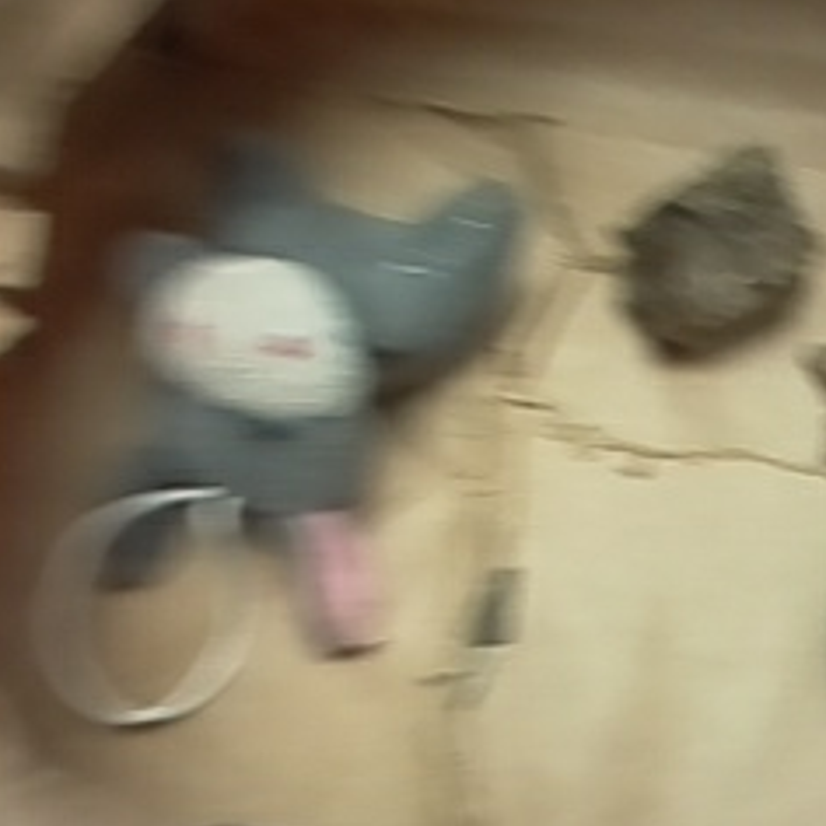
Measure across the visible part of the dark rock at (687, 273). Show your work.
Actual span ≈ 3.5 cm
Endpoints: (626, 307), (798, 213)
Span in the image = √((798 − 626)² + (307 − 213)²) = 196 px
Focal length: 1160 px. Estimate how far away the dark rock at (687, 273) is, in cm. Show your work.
Depth = focal length × actual span / span in the image = 1160 × 3.5 / 196 = 20.7 cm
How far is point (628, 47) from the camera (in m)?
0.229
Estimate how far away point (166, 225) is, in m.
0.221
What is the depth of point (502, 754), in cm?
20.2
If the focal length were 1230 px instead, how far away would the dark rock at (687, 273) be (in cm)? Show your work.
Depth = focal length × actual span / span in the image = 1230 × 3.5 / 196 = 22.0 cm
